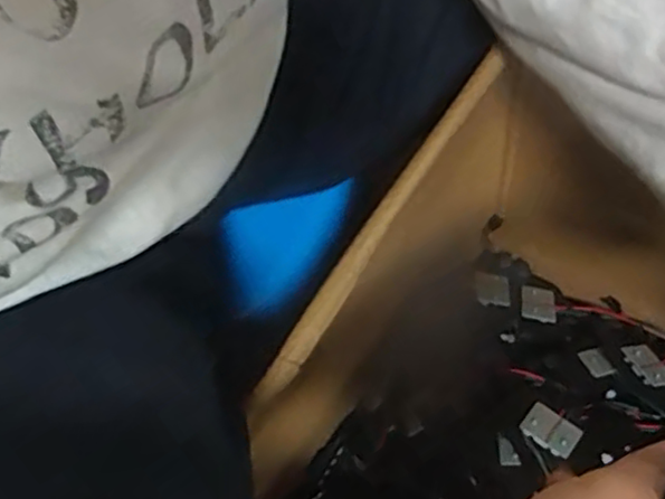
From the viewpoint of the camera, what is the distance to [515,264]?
695mm

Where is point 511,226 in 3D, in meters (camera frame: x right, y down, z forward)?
(0.166, -0.021, 0.639)

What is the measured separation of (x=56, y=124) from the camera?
0.685 feet

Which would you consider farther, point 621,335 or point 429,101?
point 621,335

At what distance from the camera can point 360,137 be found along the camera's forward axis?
0.45 metres

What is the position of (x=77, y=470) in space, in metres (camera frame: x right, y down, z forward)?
(-0.087, 0.077, 0.252)

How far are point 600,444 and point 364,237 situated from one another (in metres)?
0.33

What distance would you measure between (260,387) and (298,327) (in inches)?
1.35

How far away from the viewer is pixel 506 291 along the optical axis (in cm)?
64.4

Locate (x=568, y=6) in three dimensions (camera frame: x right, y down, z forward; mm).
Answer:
(95, -96, 287)

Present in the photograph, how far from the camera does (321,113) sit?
44.6 centimetres

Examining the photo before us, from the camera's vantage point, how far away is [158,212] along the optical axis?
324 millimetres

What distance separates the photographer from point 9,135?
0.20m

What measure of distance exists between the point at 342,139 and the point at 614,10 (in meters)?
0.21

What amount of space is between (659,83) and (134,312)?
232mm

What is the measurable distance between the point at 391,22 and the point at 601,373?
355mm

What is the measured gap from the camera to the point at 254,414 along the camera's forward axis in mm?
335

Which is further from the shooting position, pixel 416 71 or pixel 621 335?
pixel 621 335

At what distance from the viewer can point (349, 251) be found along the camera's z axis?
35.7cm
